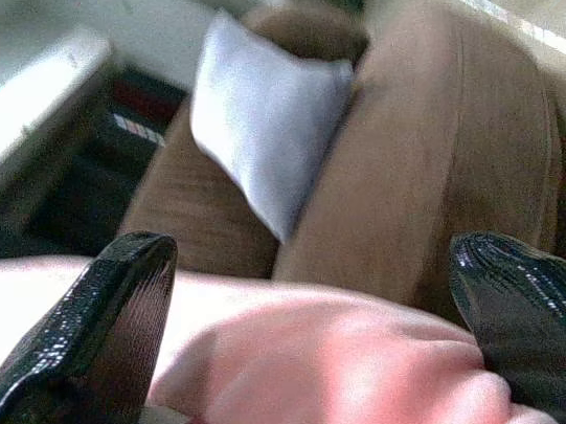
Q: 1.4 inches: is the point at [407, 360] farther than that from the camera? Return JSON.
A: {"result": true}
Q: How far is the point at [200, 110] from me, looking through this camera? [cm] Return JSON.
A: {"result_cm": 82}
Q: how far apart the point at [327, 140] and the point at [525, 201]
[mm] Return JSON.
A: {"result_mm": 289}
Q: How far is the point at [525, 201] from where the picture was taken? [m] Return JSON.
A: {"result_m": 0.47}
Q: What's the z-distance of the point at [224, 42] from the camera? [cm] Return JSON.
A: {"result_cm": 81}
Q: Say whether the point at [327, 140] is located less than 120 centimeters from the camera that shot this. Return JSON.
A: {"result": true}
